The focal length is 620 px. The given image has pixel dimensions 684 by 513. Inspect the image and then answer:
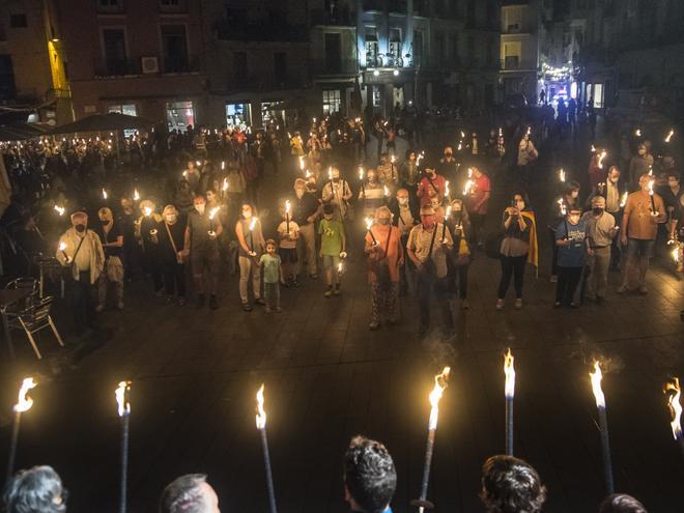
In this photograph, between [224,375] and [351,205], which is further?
[351,205]

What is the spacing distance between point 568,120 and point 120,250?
30.1 meters

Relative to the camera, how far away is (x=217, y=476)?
19.2 ft

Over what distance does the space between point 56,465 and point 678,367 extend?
23.3ft

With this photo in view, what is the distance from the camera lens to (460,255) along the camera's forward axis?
933cm

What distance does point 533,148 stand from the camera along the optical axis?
17.8m

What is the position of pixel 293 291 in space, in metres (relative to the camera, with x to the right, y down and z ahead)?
(-0.87, 0.64, 11.27)

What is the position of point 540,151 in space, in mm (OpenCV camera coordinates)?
(8266, -4360, 25932)

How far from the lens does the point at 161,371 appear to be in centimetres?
823

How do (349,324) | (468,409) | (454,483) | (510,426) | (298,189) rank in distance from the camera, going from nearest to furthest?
(510,426), (454,483), (468,409), (349,324), (298,189)

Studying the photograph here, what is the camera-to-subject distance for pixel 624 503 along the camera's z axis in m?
2.94

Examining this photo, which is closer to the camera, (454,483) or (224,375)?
(454,483)

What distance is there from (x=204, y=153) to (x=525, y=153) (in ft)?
37.3

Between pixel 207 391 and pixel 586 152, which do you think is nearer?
pixel 207 391

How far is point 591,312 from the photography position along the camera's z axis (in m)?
9.51

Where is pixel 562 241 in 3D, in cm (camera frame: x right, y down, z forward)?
(325, -21, 919)

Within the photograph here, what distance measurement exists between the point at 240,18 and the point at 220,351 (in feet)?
120

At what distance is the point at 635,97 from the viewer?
35.6 meters

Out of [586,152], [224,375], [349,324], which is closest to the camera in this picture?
[224,375]

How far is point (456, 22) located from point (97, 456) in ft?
192

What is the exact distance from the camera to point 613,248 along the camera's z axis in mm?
11685

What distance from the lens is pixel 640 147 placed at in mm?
13890

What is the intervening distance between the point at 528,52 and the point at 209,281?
212 ft
